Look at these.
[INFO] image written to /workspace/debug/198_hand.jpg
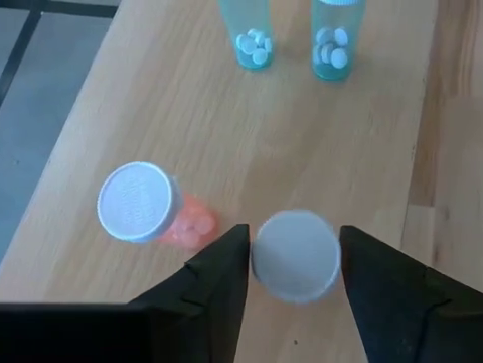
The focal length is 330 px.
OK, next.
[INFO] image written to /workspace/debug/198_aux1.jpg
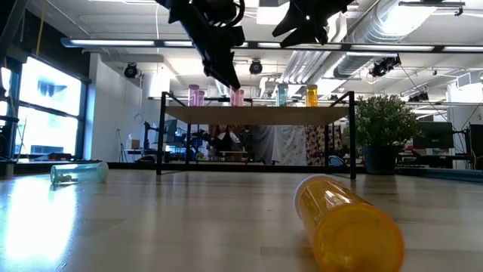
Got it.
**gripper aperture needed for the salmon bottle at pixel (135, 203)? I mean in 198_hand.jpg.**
23 mm

